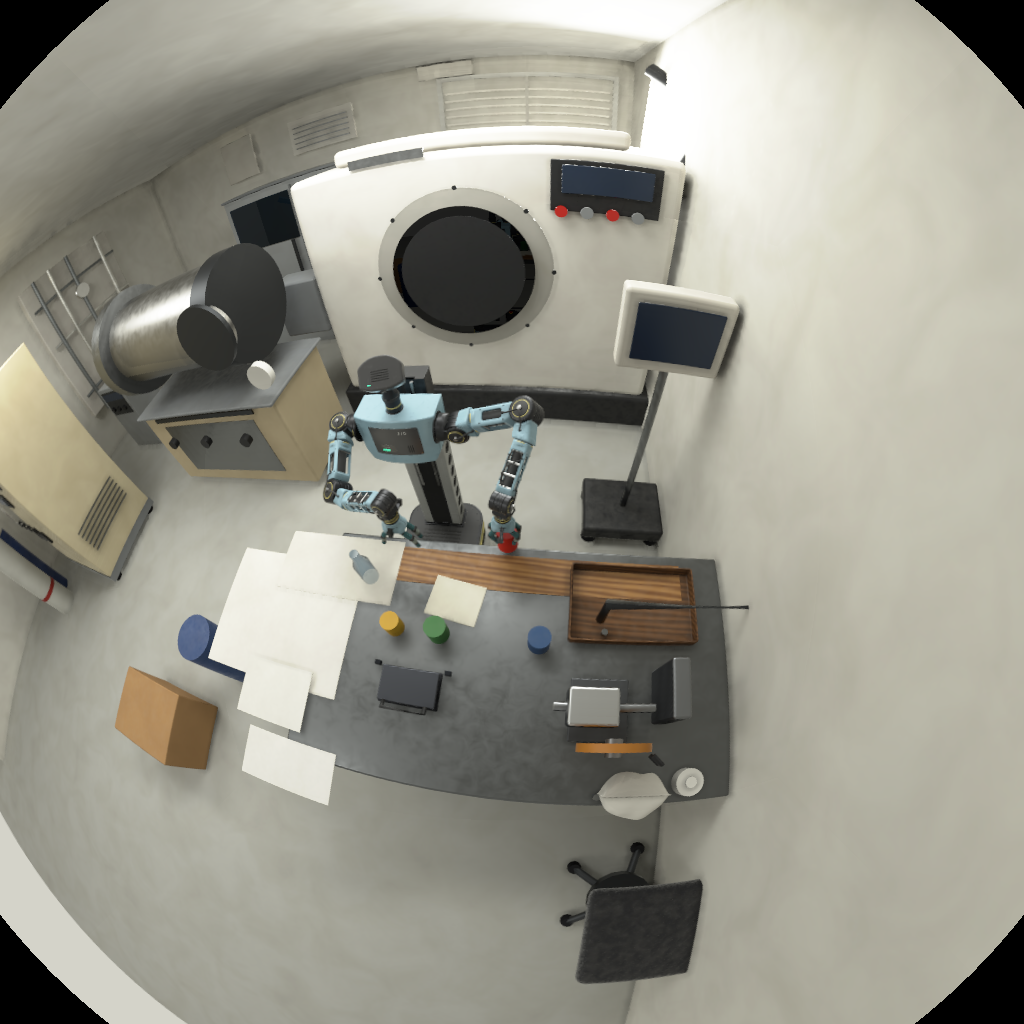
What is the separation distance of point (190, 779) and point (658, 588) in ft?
9.76

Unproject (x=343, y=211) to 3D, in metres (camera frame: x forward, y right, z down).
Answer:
(1.705, -1.003, -1.788)

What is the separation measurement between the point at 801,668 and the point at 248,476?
3.58m

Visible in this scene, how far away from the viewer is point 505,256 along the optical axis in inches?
76.12

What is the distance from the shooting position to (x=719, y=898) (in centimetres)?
73.3

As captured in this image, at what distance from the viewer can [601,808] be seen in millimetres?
1539

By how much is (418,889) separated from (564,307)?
134.49 inches

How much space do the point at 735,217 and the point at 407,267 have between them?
5.981 feet

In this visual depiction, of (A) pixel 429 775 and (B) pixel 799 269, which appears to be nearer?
(B) pixel 799 269

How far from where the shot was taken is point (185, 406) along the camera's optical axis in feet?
6.87

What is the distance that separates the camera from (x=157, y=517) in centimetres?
263.9

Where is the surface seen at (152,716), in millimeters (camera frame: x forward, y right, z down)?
(1371, -2092, 1190)

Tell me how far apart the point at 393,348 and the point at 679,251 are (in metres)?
2.04

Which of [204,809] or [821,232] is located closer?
[821,232]

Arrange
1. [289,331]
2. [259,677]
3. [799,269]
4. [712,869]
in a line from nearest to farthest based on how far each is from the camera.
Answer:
[799,269] < [712,869] < [259,677] < [289,331]

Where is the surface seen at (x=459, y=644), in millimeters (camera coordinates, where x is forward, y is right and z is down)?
(1336, -187, 472)

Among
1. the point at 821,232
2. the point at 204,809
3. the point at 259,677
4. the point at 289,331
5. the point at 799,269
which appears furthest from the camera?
the point at 289,331

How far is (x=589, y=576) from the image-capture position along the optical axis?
1463 millimetres

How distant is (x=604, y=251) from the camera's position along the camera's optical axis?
1866mm

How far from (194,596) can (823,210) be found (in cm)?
388.1

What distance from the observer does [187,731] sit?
4.835 feet

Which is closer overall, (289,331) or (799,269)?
(799,269)

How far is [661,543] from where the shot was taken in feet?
7.50
